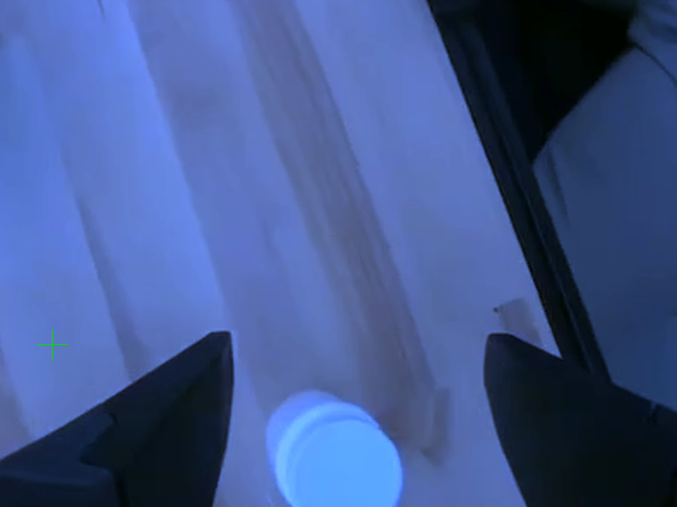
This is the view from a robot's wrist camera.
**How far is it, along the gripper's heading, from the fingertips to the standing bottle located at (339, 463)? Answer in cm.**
About 5.1 cm

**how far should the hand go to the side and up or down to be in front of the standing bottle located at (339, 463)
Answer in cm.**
0.1 cm to the left / 6.9 cm down

